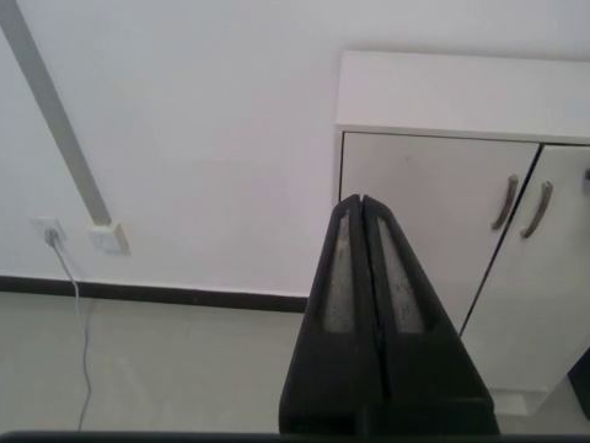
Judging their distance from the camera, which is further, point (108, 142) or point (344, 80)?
point (108, 142)

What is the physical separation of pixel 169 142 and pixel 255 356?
0.56 meters

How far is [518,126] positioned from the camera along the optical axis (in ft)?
1.47

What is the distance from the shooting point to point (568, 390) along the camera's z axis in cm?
94.9

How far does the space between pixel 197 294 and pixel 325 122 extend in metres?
0.62

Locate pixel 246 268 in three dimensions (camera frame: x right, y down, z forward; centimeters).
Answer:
(-12.1, 11.9, 103.9)

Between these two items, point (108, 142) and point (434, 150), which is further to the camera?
point (108, 142)

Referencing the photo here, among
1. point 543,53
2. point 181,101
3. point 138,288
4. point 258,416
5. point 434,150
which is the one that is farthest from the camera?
point 138,288

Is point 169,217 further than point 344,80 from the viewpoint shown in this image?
Yes

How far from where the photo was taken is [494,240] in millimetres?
552

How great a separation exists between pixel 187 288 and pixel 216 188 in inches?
14.30

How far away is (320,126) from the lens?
2.452 feet

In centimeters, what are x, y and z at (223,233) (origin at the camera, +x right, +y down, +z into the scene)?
(-16.6, 2.7, 96.0)

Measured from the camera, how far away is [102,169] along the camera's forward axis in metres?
0.87

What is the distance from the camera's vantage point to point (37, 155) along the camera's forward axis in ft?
2.84

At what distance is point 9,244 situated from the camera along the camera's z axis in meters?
1.07

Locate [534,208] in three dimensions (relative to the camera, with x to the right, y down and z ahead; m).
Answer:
(0.311, -0.017, 0.503)

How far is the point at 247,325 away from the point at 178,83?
2.104 feet

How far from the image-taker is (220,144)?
800 millimetres

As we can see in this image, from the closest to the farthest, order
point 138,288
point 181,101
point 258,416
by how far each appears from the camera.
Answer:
point 181,101 → point 258,416 → point 138,288

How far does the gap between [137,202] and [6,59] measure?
13.14 inches

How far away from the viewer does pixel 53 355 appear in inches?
42.04

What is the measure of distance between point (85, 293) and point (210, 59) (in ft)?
2.60
